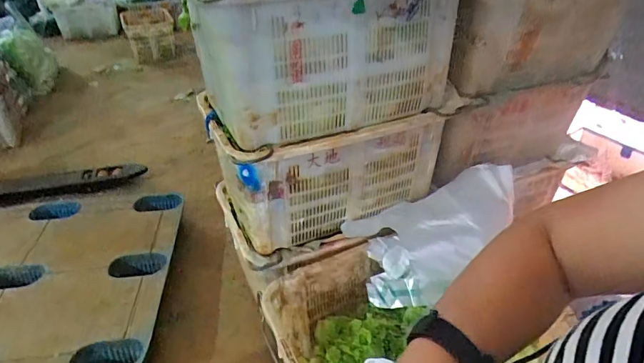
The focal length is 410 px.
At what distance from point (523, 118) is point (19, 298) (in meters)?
1.830

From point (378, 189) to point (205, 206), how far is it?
3.961 feet

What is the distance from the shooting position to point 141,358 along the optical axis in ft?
4.316

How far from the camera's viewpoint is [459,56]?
1.177 meters

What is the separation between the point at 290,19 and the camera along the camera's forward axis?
86.4 cm

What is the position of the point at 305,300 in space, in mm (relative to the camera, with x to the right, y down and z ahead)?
(-45, 331, 1153)

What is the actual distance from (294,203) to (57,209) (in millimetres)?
1364

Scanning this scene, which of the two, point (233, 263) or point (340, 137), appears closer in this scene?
point (340, 137)

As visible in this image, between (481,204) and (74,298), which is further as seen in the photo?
(74,298)

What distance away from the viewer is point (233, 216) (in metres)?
1.290

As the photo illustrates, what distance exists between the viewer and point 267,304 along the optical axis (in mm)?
1025

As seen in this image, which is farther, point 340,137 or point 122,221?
point 122,221

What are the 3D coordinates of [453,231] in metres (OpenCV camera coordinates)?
(0.364, 0.139, 1.147)

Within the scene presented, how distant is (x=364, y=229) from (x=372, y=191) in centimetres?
11.6

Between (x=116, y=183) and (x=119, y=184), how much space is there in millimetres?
15

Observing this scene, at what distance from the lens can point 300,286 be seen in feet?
3.624

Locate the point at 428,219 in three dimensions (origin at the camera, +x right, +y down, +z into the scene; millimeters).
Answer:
(299, 106, 1171)

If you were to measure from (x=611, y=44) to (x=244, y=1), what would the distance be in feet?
4.206

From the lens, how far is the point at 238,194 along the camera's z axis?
1.086 m

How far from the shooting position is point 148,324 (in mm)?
1499

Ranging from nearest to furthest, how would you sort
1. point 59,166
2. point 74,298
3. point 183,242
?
point 74,298 → point 183,242 → point 59,166

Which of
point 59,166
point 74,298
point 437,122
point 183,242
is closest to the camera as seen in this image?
point 437,122

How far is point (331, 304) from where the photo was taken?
1.238 metres
